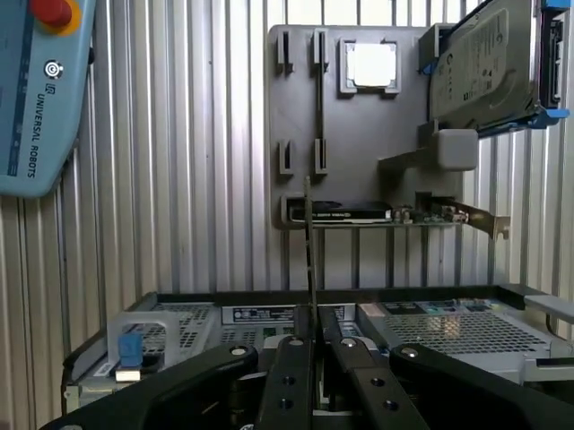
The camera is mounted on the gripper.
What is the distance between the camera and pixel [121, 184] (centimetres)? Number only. 37.8
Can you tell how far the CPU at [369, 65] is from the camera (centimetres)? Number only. 36.1
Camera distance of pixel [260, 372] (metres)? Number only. 0.103
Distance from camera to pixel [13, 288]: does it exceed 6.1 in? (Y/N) Y.
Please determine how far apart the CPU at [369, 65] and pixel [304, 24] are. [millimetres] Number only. 85
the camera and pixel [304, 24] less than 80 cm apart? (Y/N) Y.
